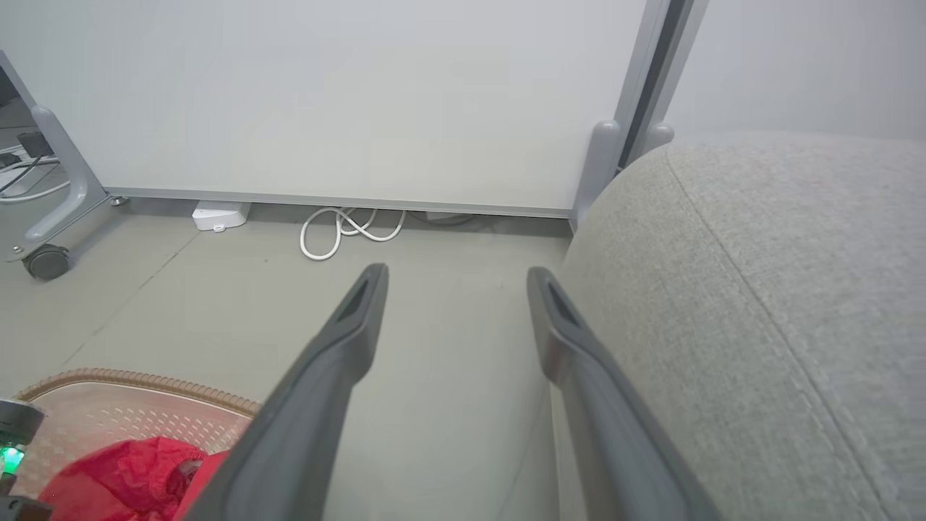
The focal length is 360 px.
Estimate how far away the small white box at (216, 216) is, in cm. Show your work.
Physical size ≈ 10.4 cm
Edge pixels: (192, 215), (246, 218)
Size in pixels = √((246 − 192)² + (218 − 215)²) = 54 px
Depth = focal length × physical size / size in pixels = 360 × 10.4 / 54 = 69.3 cm
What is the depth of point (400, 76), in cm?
51.1
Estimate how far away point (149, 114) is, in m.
0.575
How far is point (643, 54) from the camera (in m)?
0.470
